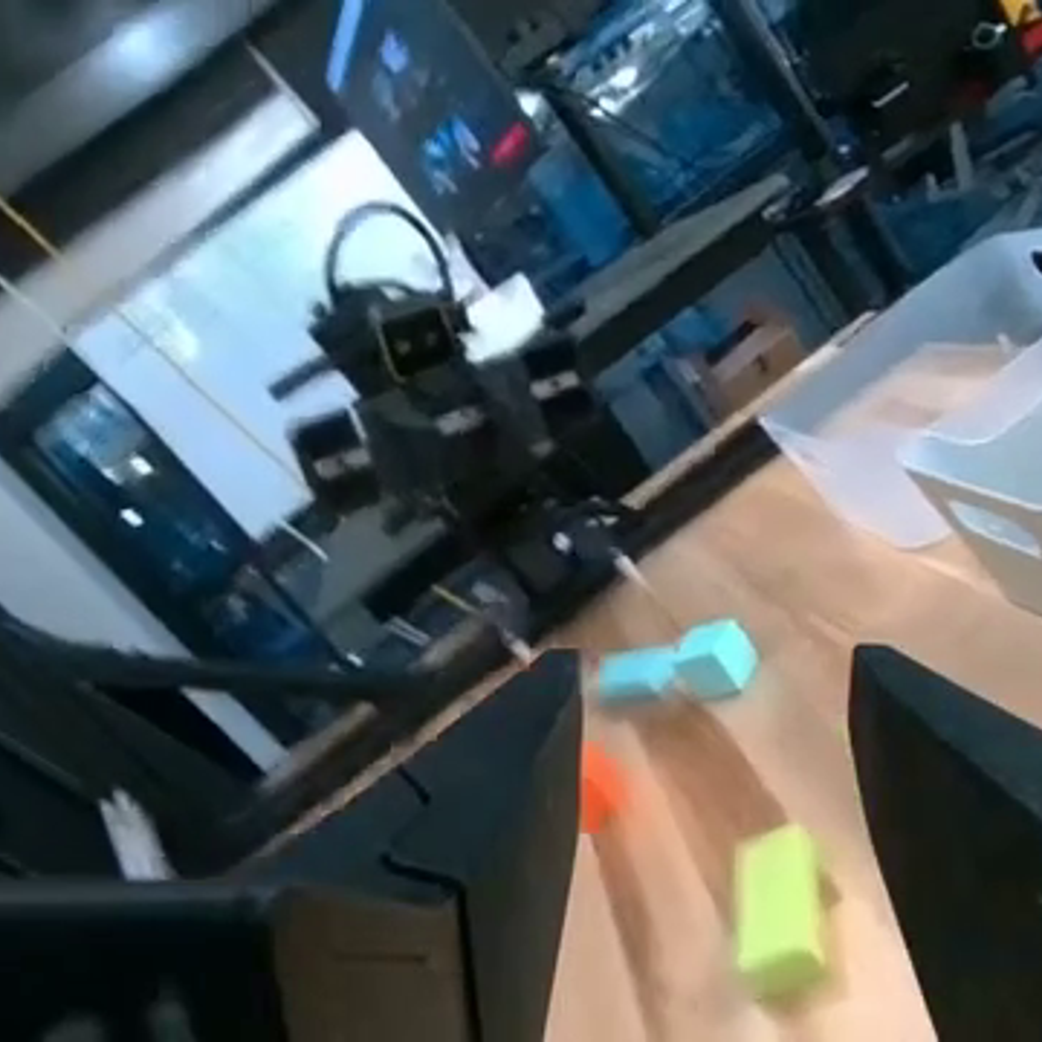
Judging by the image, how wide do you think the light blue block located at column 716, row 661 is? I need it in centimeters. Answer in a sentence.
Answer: The real width of the light blue block located at column 716, row 661 is roughly 4.5 centimetres.
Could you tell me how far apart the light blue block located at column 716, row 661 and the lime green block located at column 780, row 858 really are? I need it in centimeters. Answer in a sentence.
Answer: Measured point to point, the light blue block located at column 716, row 661 and the lime green block located at column 780, row 858 are 15.8 centimetres apart.
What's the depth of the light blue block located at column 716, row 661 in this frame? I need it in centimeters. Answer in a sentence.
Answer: The photo places the light blue block located at column 716, row 661 at a depth of 50.8 centimetres.
